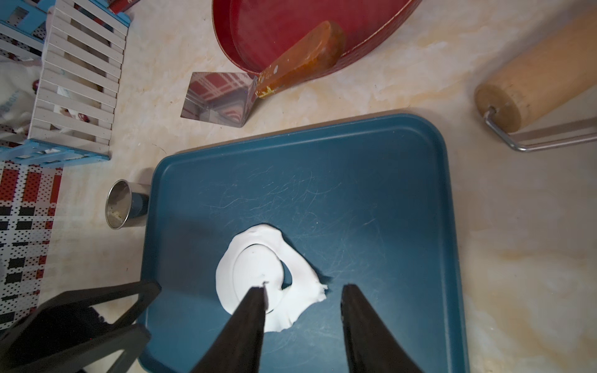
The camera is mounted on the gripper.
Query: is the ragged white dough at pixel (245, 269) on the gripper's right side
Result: Nope.
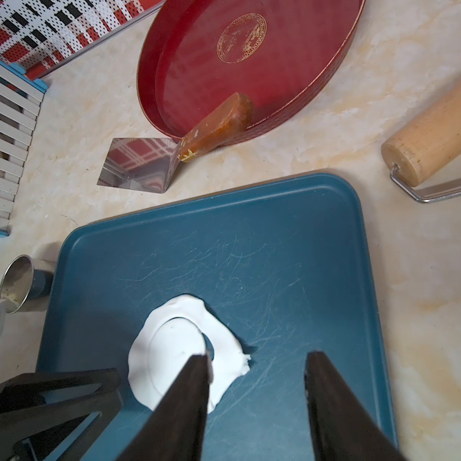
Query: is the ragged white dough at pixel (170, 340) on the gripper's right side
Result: Nope.
